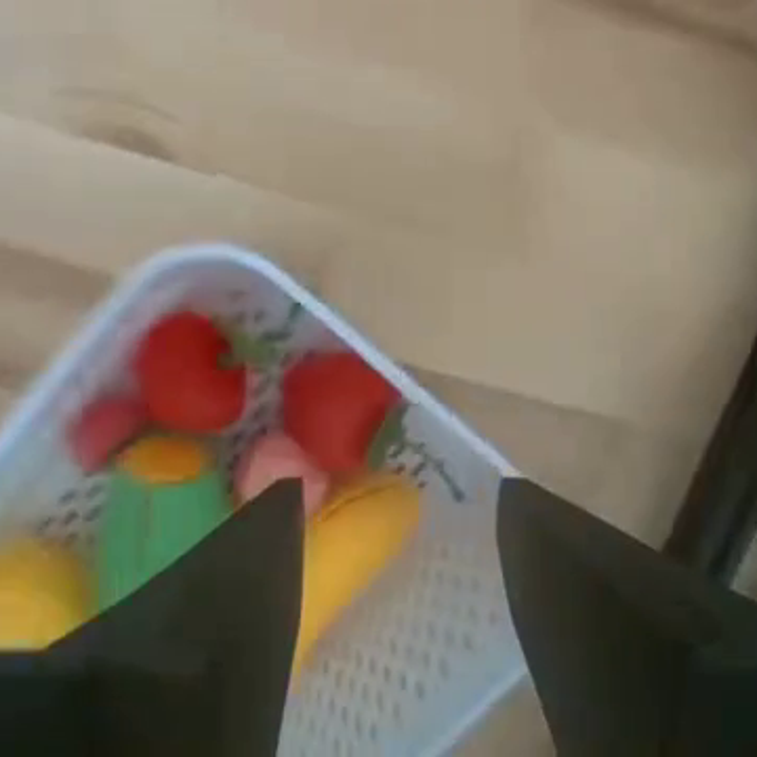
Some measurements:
<question>the red strawberry located at (x=190, y=369) how wide</question>
<answer>3 cm</answer>
